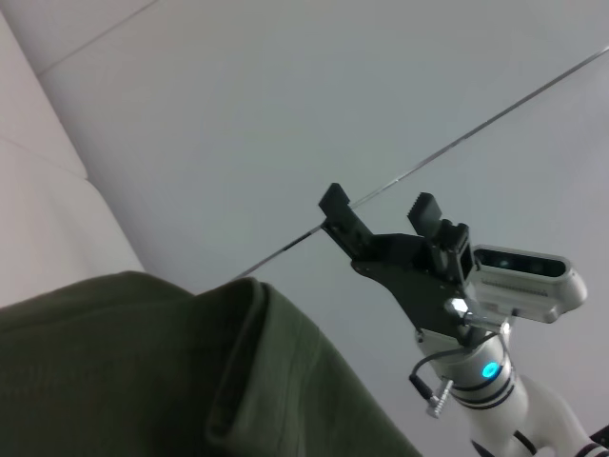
depth at the spot at (259, 109) = 0.808m
distance from camera to the spot at (363, 40) = 0.811m
farthest of the spot at (540, 400) and the spot at (285, 210) = the spot at (285, 210)
depth at the spot at (430, 185) = 0.784m
the spot at (578, 212) z distance from camera = 0.765m
the spot at (540, 400) to the spot at (430, 185) dist = 0.324m
sensor-to-spot at (263, 171) distance = 0.798m
